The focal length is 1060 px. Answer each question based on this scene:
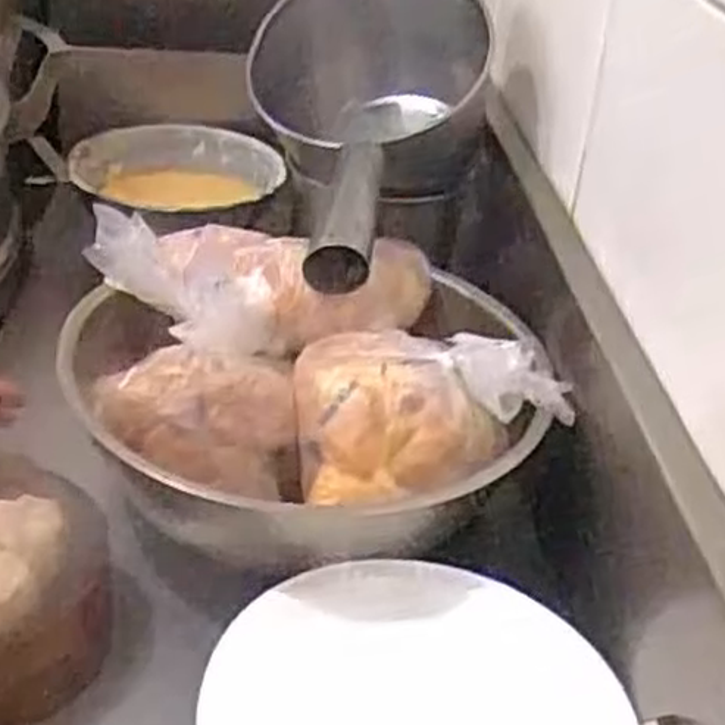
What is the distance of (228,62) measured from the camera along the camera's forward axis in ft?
3.098

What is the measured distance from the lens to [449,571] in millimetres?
576

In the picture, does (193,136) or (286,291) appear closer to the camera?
(286,291)

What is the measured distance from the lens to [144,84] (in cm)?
94.2

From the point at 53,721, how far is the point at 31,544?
86 millimetres

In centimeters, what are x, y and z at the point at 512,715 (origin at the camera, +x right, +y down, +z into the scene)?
(6.9, 16.5, 53.2)

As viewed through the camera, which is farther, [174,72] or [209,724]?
[174,72]

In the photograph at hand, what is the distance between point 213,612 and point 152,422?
107 millimetres

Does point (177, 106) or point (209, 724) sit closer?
point (209, 724)

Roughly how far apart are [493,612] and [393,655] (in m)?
0.055

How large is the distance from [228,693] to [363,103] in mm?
581

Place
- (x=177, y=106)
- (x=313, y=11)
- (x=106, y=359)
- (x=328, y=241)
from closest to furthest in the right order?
(x=328, y=241), (x=106, y=359), (x=313, y=11), (x=177, y=106)

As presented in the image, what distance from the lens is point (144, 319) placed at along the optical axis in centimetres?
69.6

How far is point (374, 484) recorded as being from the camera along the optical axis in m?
0.589

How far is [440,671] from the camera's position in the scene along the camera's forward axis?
1.774 feet

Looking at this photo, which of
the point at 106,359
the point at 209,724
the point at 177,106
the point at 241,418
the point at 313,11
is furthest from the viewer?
the point at 177,106

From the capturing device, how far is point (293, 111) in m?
0.950

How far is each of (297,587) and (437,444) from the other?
10.6cm

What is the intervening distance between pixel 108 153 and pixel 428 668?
59.9 centimetres

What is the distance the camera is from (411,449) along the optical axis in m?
0.581

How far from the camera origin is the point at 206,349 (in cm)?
59.7

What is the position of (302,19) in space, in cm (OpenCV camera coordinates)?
(-4.9, -28.5, 86.6)

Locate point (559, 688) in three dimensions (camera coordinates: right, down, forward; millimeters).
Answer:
(91, 153, 536)
